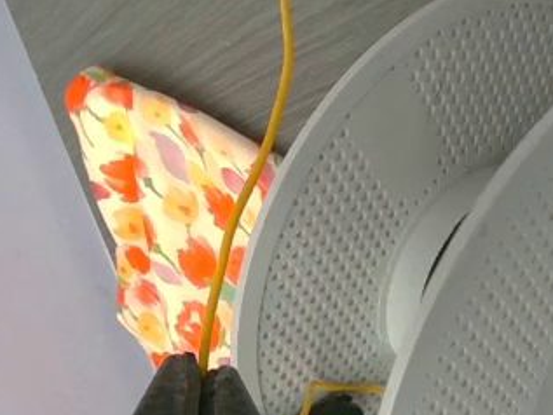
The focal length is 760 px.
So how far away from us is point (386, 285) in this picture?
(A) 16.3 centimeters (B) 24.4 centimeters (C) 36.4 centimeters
B
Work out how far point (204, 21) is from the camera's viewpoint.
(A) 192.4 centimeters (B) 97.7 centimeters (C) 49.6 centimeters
C
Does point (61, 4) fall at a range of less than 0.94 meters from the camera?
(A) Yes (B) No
A
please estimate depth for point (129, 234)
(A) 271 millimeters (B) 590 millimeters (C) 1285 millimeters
B
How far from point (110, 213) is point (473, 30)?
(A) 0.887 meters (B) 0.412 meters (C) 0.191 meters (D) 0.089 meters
B
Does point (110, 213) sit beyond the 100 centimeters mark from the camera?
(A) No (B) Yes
A
